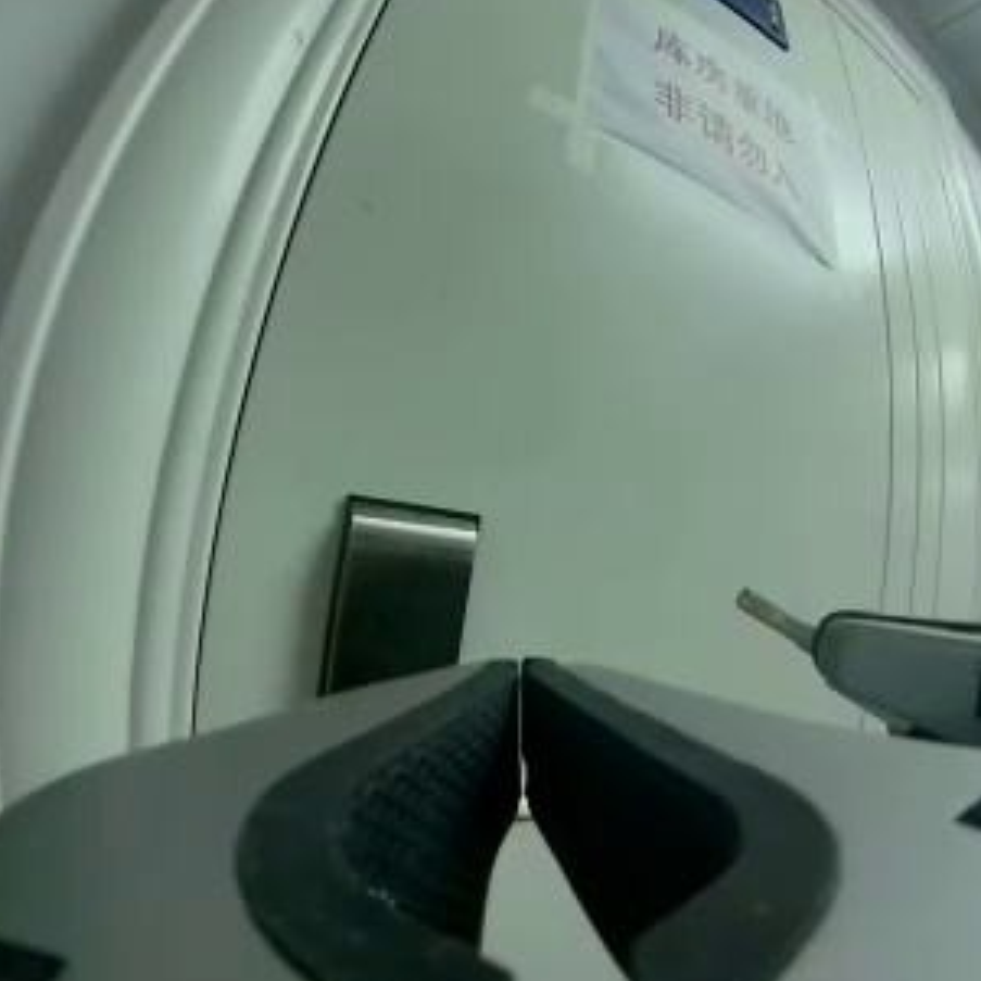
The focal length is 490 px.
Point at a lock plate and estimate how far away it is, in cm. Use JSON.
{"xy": [399, 591], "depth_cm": 22.6}
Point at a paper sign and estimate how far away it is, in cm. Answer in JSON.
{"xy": [708, 102], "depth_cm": 38.1}
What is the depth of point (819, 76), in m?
0.494
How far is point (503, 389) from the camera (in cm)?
27.1
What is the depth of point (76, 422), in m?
0.168
